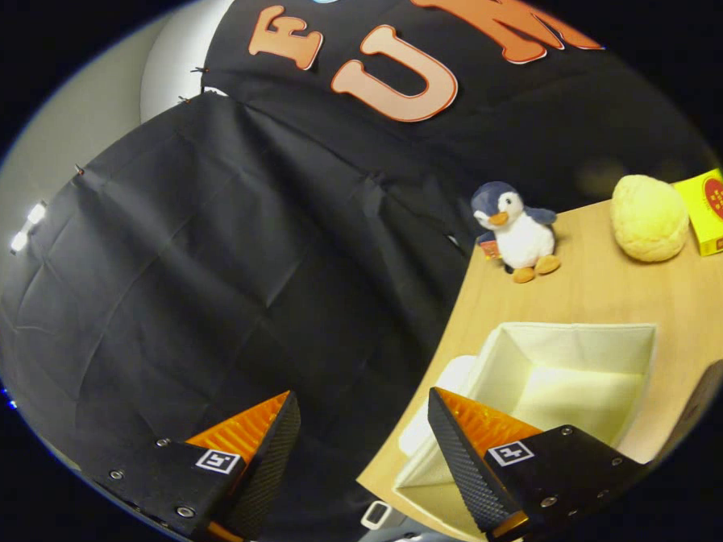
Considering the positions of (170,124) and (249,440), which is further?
(170,124)

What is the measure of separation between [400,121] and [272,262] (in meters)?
0.64

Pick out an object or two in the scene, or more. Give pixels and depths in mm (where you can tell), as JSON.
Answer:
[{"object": "wooden table", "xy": [602, 291]}, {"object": "open storage box", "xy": [566, 372], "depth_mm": 264}, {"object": "yellow puffy ball", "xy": [650, 217]}, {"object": "yellow carton", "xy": [713, 211]}, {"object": "plush penguin", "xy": [517, 230], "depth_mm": 448}]

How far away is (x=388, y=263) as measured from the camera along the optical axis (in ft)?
3.19

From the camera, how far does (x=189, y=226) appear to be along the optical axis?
2.363 feet

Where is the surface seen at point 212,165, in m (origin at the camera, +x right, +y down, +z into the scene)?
(-0.556, -0.466, 0.808)

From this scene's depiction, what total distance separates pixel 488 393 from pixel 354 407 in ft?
2.15

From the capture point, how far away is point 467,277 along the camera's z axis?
68.5 centimetres

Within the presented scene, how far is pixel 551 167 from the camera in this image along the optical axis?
0.49 meters

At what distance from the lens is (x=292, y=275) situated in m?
0.82

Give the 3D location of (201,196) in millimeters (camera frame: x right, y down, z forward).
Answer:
(-551, -307, 762)

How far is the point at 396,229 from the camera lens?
950 millimetres

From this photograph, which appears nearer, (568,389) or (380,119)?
(568,389)

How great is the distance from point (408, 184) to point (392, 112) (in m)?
0.32

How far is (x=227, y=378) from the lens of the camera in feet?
2.09

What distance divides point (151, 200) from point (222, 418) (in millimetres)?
851

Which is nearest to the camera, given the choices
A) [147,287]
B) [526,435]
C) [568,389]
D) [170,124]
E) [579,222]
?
[526,435]

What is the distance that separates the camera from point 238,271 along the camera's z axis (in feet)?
2.48
